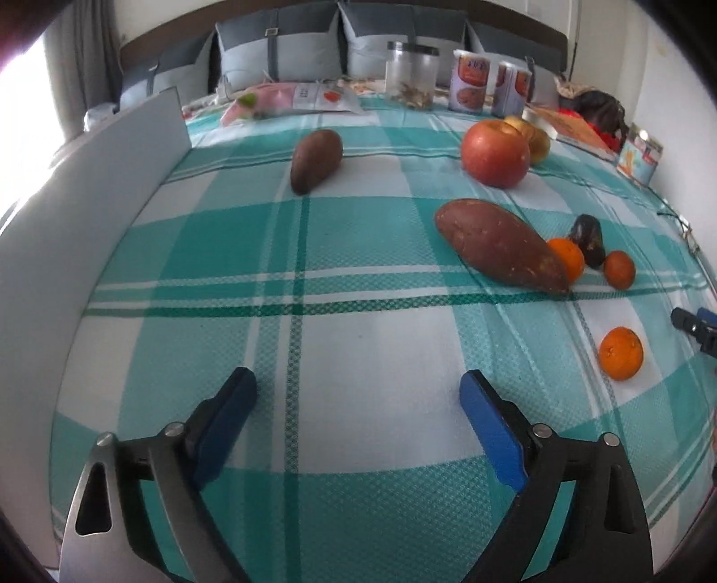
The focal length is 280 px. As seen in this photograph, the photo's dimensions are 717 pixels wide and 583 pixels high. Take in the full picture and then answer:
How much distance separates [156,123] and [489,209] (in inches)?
13.35

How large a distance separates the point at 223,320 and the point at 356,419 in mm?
84

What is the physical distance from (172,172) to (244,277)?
232 millimetres

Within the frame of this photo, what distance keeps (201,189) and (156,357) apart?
0.567ft

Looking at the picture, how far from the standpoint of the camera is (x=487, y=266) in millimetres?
140

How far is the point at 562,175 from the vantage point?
0.258 metres

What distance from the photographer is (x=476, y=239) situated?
137 mm

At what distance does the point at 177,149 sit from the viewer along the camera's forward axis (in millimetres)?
263

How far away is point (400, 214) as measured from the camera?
185 millimetres

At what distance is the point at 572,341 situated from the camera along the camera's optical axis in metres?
0.123

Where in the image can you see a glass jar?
(411,74)

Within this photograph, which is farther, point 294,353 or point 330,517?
point 294,353

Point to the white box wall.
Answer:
(112, 180)

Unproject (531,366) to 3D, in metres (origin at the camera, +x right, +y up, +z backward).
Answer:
(0.089, -0.035, -0.116)

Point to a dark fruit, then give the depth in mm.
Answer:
(589, 238), 150 mm

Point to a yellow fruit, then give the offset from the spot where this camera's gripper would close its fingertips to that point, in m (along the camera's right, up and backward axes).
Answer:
[533,137], offset (0.204, 0.217, -0.098)

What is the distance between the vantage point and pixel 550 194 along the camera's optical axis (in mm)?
220

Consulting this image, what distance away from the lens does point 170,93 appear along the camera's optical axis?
0.213m

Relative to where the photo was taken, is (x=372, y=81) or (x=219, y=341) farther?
(x=372, y=81)

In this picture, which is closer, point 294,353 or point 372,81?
point 294,353

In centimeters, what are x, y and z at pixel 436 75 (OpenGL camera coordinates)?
(13.4, 36.5, -33.4)

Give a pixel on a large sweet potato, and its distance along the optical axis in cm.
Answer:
(502,245), 13.1 cm

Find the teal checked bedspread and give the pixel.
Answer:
[359,350]
